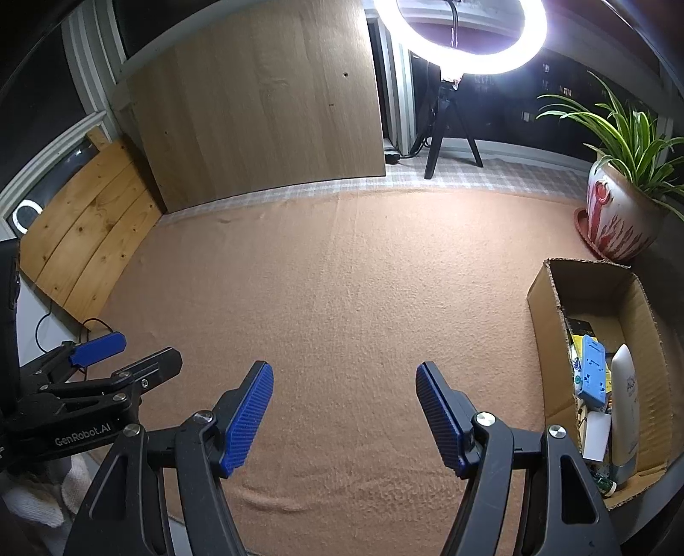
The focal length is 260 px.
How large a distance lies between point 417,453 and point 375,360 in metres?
0.103

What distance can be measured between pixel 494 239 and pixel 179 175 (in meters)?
0.661

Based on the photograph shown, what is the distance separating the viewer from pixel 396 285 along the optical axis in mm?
310

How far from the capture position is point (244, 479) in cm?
20.2

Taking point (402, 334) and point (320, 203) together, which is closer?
point (402, 334)

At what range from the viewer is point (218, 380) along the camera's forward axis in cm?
27.2

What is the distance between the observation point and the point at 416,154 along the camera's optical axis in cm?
50.8

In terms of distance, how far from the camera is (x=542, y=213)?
34.6 cm

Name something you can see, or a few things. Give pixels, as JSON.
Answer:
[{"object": "ring light", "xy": [462, 34]}]

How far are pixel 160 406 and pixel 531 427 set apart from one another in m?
0.426

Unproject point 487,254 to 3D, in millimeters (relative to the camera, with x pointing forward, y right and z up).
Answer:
(315, 196, 57)

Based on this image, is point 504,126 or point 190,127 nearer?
point 190,127

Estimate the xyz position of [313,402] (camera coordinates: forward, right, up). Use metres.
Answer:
(0.244, -0.029, -0.104)

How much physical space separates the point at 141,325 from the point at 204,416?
405mm

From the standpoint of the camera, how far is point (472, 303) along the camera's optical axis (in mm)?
277

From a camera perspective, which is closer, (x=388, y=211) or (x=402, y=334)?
(x=402, y=334)

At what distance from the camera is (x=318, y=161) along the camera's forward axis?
0.460 meters

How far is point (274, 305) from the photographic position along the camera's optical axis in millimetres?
323
